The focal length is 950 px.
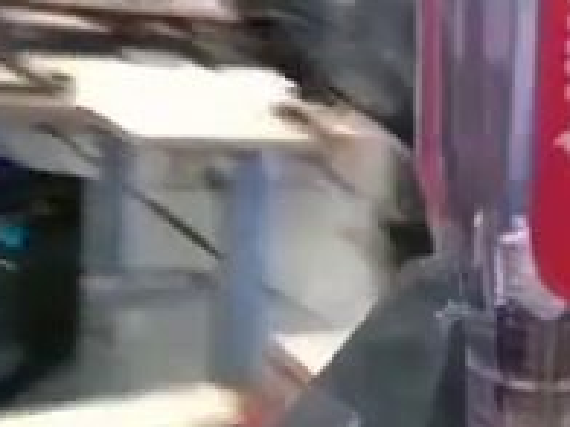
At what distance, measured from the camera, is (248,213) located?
7.797 feet

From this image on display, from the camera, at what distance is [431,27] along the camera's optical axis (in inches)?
3.29

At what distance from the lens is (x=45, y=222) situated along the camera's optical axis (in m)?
2.62

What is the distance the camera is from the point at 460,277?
0.09m

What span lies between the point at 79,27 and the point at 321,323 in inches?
84.36

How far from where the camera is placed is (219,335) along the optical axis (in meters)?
2.47

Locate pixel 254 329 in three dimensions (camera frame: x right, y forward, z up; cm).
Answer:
(-6.6, 246.2, -28.9)

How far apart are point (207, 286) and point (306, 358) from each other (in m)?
2.57

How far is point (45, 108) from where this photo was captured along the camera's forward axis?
81.44 inches

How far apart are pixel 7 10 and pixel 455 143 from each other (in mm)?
4706

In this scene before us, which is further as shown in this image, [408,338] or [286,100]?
[286,100]

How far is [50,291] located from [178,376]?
0.41m

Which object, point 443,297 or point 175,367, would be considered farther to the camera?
point 175,367

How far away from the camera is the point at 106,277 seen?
3.46 meters

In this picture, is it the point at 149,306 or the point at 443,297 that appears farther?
the point at 149,306

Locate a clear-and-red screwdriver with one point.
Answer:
(565, 4)

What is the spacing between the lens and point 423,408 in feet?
0.23

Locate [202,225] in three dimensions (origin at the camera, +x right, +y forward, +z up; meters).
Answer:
(-0.326, 4.062, -0.041)
